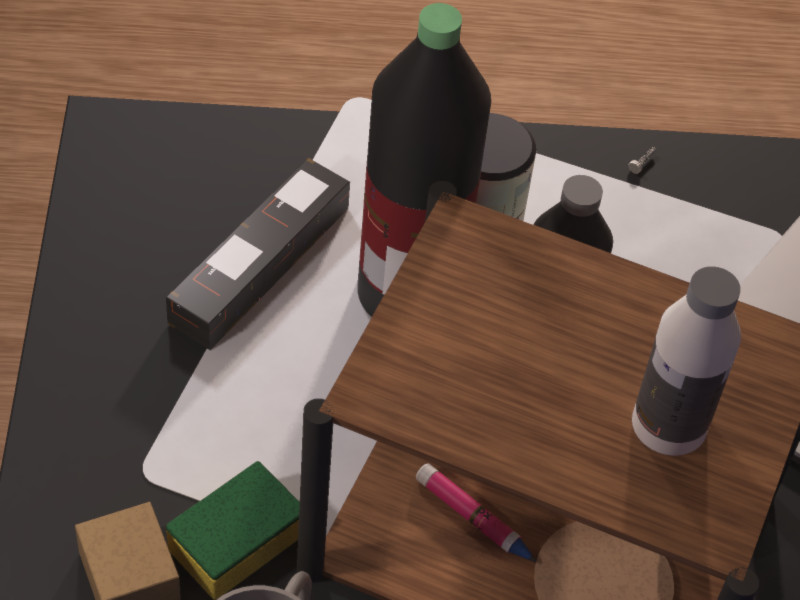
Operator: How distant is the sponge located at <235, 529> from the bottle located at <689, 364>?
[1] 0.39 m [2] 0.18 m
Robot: 1
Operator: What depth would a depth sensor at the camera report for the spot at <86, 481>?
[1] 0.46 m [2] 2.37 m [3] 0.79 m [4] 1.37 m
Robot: 4
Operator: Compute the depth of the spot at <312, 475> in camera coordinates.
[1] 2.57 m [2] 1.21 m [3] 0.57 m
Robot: 2
